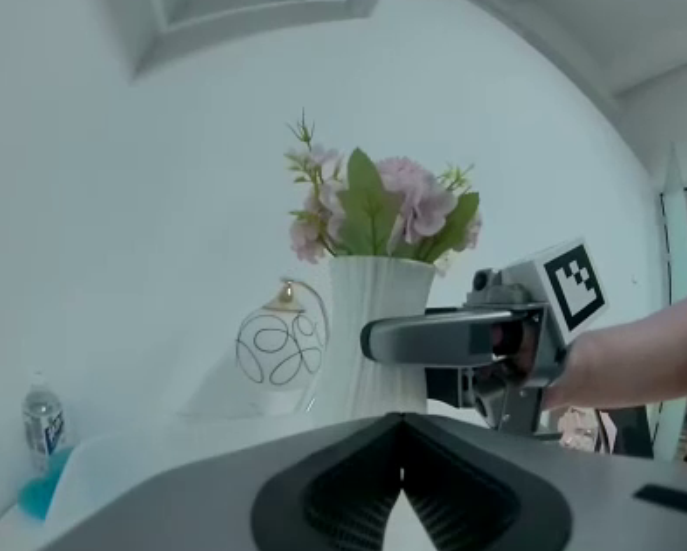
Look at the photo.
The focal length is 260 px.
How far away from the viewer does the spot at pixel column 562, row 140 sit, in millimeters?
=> roughly 867 mm
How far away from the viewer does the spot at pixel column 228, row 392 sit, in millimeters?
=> roughly 478 mm
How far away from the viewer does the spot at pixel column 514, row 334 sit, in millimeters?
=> roughly 153 mm
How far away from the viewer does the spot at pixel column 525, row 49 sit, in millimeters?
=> roughly 886 mm
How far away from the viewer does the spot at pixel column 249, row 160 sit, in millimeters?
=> roughly 542 mm
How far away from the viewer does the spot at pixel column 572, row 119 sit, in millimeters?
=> roughly 930 mm
